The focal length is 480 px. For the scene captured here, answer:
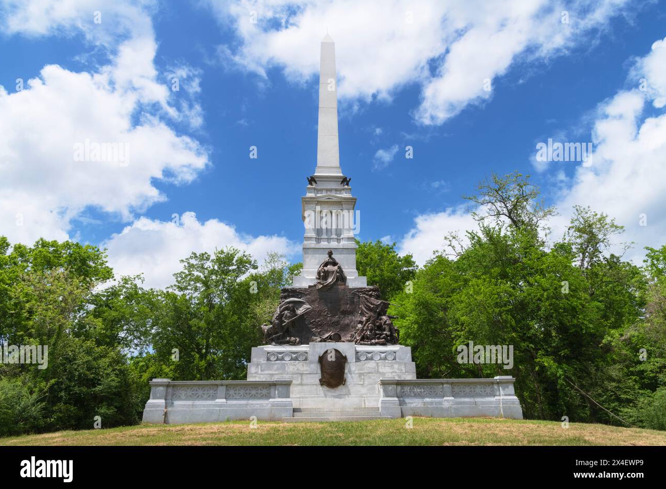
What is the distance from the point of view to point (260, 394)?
683 inches

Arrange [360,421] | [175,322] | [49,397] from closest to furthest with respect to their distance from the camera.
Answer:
[360,421]
[49,397]
[175,322]

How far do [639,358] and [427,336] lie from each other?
471 inches

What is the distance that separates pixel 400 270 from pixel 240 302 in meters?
16.3

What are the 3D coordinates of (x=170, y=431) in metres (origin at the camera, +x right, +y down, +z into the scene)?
(-4.61, 5.31, 13.77)

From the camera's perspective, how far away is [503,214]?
35.7 metres

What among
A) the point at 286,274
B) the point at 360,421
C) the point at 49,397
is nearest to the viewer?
the point at 360,421

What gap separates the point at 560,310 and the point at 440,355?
373 inches

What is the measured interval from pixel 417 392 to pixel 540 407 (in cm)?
1432

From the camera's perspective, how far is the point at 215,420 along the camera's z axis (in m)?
16.8

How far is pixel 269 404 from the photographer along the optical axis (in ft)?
56.0

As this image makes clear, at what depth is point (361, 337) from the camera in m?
21.4

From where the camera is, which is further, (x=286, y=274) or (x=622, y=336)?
(x=286, y=274)

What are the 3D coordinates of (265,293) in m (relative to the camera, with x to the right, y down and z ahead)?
(-5.91, 4.28, 42.24)

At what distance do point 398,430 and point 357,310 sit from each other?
957 centimetres

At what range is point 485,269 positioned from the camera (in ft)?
98.6

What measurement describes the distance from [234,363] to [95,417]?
20873mm

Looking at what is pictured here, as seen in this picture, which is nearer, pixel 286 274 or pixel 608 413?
pixel 608 413

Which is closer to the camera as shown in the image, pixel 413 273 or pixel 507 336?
pixel 507 336

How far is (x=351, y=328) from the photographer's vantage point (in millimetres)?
22158

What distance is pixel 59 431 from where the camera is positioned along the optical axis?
57.6 feet

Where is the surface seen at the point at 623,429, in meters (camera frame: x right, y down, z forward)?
(9.38, 5.96, 15.67)

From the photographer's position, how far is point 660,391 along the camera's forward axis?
2094 cm
